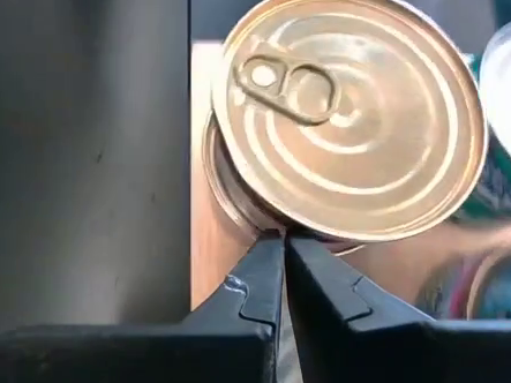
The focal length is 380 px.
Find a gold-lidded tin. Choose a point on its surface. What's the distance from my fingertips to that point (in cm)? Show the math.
Where the fingertips would meet: at (290, 249), depth ≈ 10.9 cm
Gold-lidded tin: at (350, 111), depth ≈ 11.8 cm
Ahead = object depth - fingertip depth = 11.8 - 10.9 = 0.9 cm
Right of the fingertips ≈ 2.0 cm
Down from the fingertips ≈ -4.2 cm
Distance = √(ahead² + right² + down²) = √(0.9² + 2.0² + (-4.2)²) = 4.7 cm
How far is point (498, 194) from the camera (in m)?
0.161
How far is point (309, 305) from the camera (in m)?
0.077
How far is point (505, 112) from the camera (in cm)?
15.4
